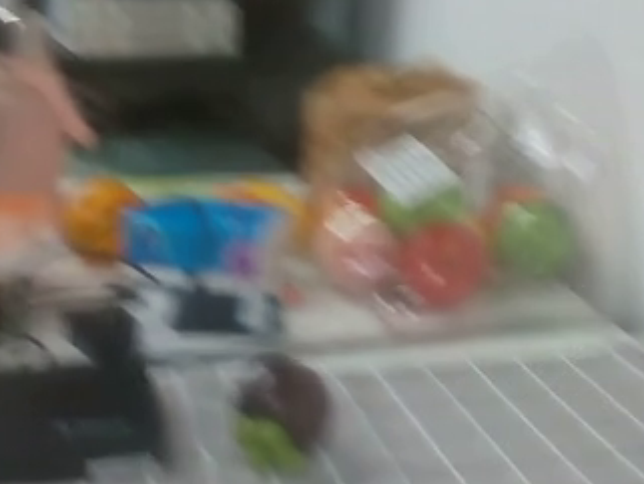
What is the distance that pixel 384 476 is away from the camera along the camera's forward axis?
0.772 metres

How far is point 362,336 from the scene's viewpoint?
3.150ft

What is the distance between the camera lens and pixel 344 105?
111.3 centimetres

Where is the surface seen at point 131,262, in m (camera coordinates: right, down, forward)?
(-0.162, 0.017, 1.030)

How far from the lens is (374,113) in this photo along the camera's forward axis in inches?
43.02

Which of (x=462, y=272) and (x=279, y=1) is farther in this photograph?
(x=279, y=1)

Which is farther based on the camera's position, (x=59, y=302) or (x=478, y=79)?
(x=478, y=79)

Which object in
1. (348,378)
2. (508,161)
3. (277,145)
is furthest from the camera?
(277,145)

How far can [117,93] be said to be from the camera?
5.525ft

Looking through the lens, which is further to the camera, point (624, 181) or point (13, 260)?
point (624, 181)

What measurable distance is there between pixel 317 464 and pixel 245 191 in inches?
14.90

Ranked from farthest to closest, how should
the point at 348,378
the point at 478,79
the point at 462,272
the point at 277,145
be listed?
the point at 277,145
the point at 478,79
the point at 462,272
the point at 348,378

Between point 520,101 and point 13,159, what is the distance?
0.496m

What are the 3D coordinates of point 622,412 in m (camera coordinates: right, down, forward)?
(0.218, 0.124, 0.882)

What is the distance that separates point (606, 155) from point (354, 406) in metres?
0.368

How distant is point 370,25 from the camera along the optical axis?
1596 mm

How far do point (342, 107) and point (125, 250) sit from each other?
24.0cm

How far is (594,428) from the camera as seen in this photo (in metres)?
0.854

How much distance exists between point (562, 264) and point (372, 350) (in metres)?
0.236

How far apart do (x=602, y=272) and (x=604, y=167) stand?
93 mm

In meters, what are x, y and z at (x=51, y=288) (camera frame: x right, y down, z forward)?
(-0.219, 0.037, 0.979)

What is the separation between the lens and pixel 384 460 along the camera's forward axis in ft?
2.598

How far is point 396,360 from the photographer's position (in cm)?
95.2
